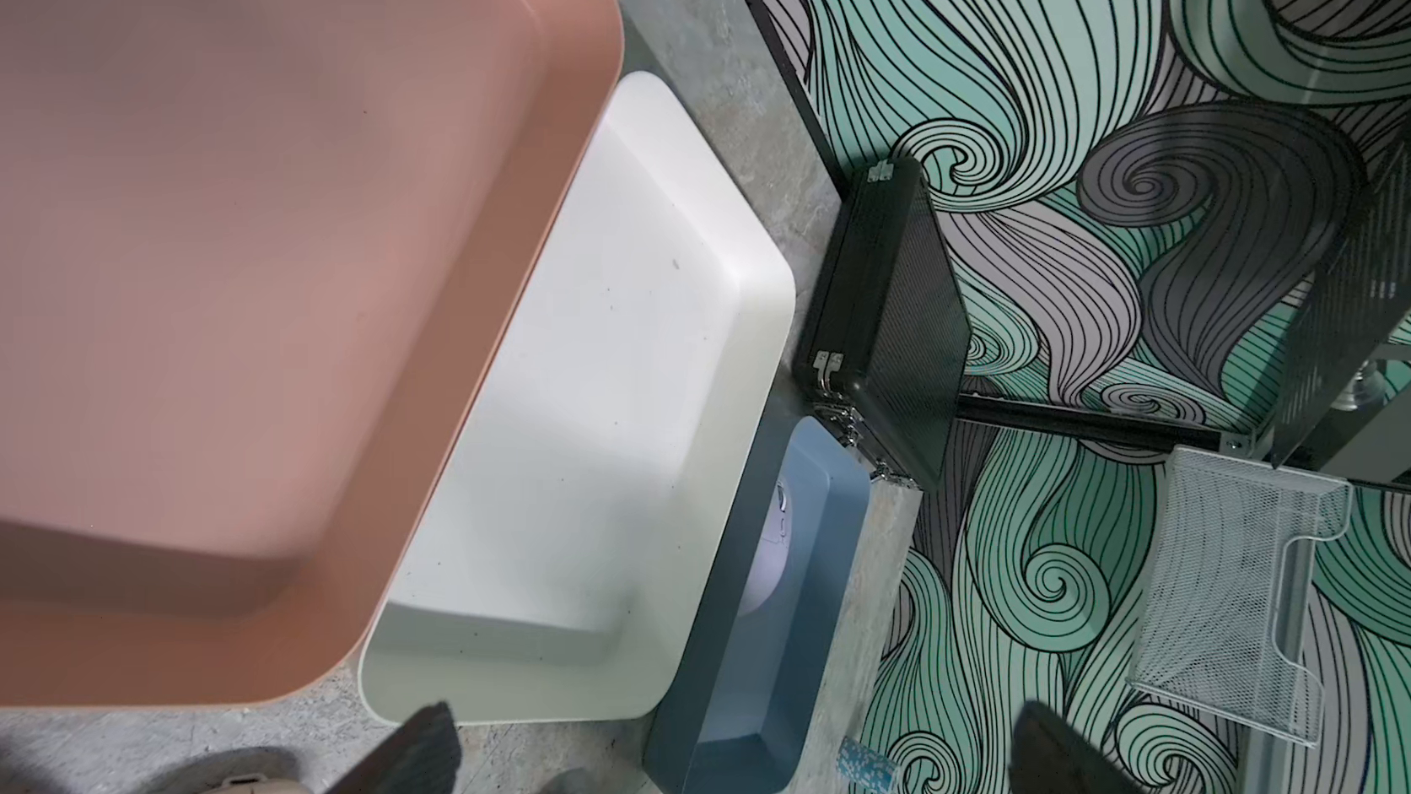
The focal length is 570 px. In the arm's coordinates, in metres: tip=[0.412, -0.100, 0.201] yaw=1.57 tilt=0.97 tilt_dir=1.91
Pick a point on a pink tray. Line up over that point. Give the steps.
Pink tray: at (272, 93)
Going straight down, the gripper lands at: (309, 491)
Offset right in the picture ≈ 0.004 m
Offset up in the picture ≈ 0.124 m
Picture right, in the arm's axes = (cos(yaw), sin(yaw)) = (cos(1.57), sin(1.57)) = (0.001, 1.000)
Picture up, in the arm's axes = (-sin(yaw), cos(yaw)) = (-1.000, 0.001)
Move = offset right · picture right + offset up · picture up = 0.004 · (0.001, 1.000) + 0.124 · (-1.000, 0.001) = (-0.124, 0.004) m
Goal = tip + move = (0.412, -0.100) + (-0.124, 0.004) = (0.288, -0.096) m
Length of the move = √((-0.124)² + 0.004²) = 0.124 m
Lined up already (within 0.02 m)? 0.124 ≥ 0.02, so no
